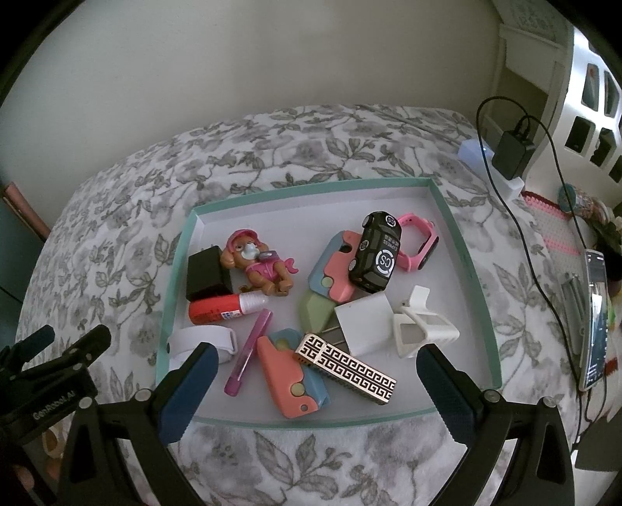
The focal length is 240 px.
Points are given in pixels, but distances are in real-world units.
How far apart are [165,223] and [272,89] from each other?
1.267 ft

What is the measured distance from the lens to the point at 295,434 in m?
0.164

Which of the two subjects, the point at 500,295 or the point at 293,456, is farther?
the point at 500,295

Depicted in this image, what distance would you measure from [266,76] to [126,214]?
413 mm

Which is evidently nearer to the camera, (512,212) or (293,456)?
(293,456)

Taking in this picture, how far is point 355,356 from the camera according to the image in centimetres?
17.0

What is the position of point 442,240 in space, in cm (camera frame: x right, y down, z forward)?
(13.6, -3.6, 22.9)

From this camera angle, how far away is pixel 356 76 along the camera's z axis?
1.270 ft

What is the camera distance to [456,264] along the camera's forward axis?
0.691ft

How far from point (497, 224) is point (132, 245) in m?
0.520

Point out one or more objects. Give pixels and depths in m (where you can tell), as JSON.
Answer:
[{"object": "patterned gold-and-black bar", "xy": [346, 368], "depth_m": 0.161}, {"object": "phone", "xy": [595, 315]}, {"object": "red glue tube", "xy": [224, 308], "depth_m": 0.197}, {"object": "cable", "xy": [523, 210]}, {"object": "white clip", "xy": [422, 331], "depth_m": 0.152}, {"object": "pink toy dog", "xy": [259, 263], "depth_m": 0.213}]

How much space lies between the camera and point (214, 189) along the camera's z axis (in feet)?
1.007

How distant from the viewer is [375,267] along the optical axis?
17.9cm

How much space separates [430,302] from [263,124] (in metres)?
0.433

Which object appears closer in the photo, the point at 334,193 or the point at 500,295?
the point at 500,295

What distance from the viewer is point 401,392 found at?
0.168m

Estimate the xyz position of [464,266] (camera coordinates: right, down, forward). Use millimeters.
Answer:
(143, -8, 198)

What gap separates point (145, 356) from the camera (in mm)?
208
